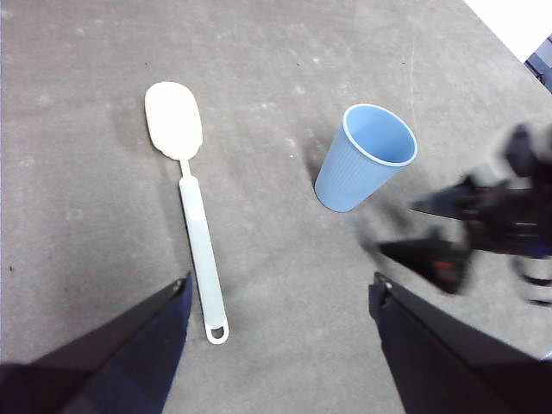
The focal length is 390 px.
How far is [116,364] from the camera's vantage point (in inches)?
3.23

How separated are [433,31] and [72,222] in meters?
0.80

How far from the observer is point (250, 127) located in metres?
0.50

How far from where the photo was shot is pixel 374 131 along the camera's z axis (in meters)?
0.43

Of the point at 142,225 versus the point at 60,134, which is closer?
the point at 142,225

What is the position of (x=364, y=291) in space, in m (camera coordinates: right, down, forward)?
(0.087, 0.089, 0.418)

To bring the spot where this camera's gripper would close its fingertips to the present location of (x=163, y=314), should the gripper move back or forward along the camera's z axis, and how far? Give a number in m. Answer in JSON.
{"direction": "back", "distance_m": 0.020}

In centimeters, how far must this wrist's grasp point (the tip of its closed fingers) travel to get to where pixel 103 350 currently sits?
5.6

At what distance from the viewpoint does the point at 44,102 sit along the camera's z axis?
0.42 meters

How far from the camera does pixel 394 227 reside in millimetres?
485

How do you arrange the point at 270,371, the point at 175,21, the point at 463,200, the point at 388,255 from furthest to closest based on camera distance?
the point at 175,21 > the point at 388,255 > the point at 463,200 > the point at 270,371

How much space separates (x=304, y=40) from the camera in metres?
0.66

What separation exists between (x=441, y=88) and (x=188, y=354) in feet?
2.06

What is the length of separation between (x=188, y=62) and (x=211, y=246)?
27.8 cm

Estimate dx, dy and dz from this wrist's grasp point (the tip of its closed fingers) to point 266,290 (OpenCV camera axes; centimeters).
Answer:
(-1.6, 5.1, 25.8)

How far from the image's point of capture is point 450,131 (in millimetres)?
644

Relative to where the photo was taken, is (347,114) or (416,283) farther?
(416,283)

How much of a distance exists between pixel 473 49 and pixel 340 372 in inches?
30.88

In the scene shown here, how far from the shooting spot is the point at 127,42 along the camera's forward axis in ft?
1.67

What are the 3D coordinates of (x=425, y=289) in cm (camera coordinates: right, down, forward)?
(16.2, 9.3, 44.7)

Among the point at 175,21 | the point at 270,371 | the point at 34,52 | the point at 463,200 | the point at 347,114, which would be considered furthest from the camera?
the point at 175,21

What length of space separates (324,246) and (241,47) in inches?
13.25

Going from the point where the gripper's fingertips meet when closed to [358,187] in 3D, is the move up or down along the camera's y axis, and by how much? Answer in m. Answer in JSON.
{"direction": "up", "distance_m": 0.051}

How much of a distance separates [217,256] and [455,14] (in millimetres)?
887

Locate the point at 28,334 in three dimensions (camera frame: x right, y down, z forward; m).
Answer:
(-0.192, 0.096, 0.296)

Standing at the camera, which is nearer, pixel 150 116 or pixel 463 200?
pixel 463 200

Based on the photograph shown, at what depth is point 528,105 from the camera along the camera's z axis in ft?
2.59
